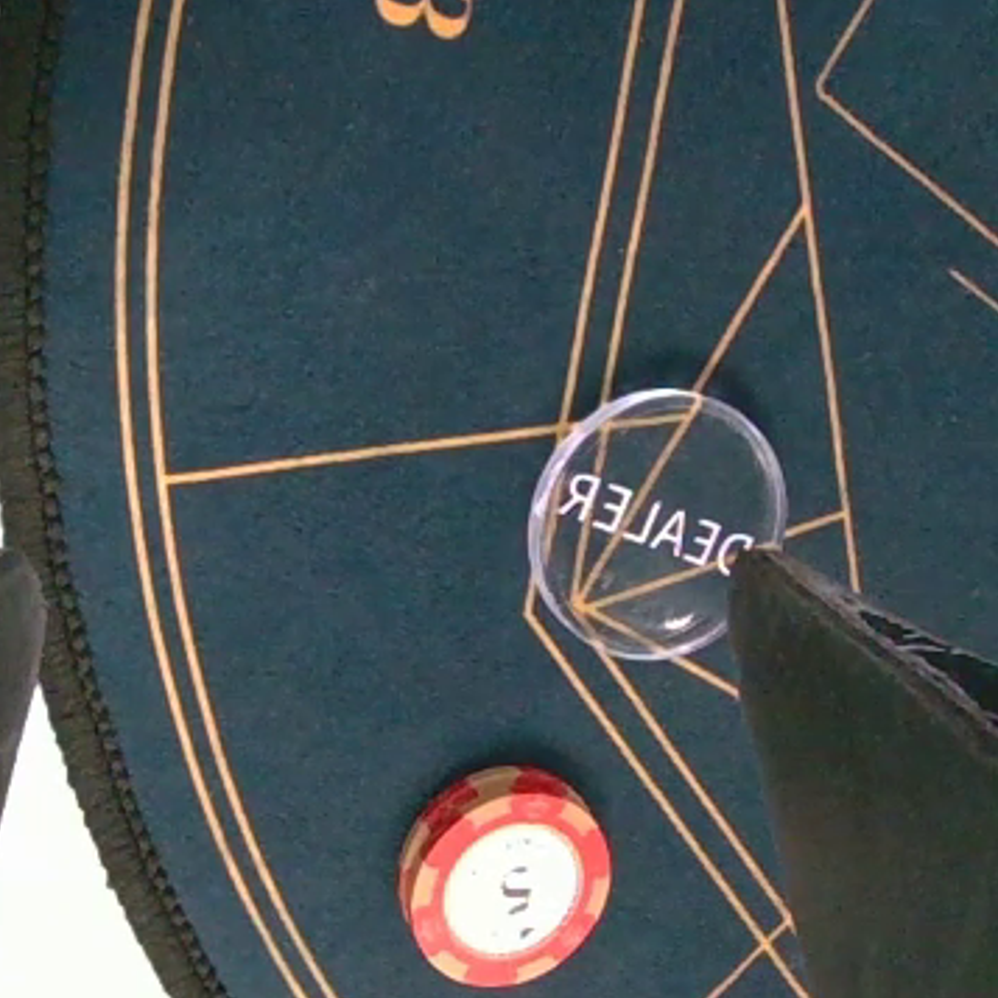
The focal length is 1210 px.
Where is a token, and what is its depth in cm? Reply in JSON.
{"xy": [501, 859], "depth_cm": 22.1}
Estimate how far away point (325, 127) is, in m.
0.192
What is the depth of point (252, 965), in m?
0.218
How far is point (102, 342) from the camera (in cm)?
18.9
